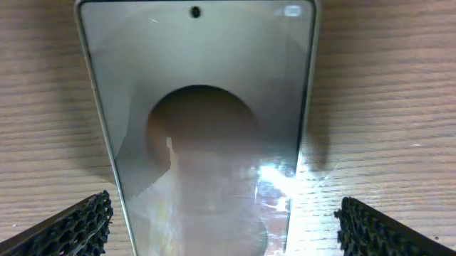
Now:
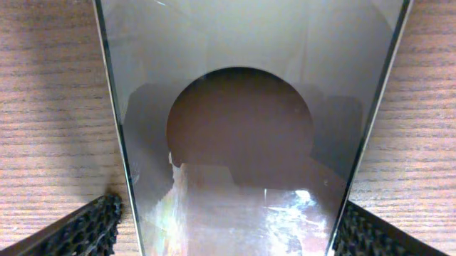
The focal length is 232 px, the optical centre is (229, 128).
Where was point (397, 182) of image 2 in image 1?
[336, 171]
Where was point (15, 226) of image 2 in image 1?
[14, 223]
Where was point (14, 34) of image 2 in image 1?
[16, 61]
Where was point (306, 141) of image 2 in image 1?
[256, 140]
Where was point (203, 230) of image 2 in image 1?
[179, 219]
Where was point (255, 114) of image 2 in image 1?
[213, 119]
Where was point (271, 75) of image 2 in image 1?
[223, 88]
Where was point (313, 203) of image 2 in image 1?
[270, 190]
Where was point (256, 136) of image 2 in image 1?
[216, 137]
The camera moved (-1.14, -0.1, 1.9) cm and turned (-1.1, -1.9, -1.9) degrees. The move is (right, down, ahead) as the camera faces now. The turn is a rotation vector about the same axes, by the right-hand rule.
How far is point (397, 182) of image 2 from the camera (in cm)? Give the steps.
Same point in image 1: (336, 171)
Lens distortion: small
With the camera's turn undone = (336, 171) rotated by (1.1, 1.9, 1.9) degrees = (344, 171)
Shift in x = 344 − 397 = -53 px
Pixels from centre = 344 − 229 = 115 px
Depth = (focal length × move right − pixels from centre × move ahead) / shift = (232 × (-1.14) − 115 × 1.9) / (-53) = (-264.48 − 218.5) / (-53) = -482.98 / (-53) = 9.1 cm
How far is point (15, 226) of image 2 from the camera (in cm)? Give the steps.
Same point in image 1: (14, 223)
Lens distortion: small
With the camera's turn undone = (14, 223) rotated by (1.1, 1.9, 1.9) degrees = (27, 208)
Shift in y = 208 − 226 = -18 px
Pixels from centre = 208 − 128 = 80 px
Depth = (focal length × move down − pixels from centre × move ahead) / shift = (232 × (-0.1) − 80 × 1.9) / (-18) = (-23.2 − 152) / (-18) = -175.2 / (-18) = 9.7 cm
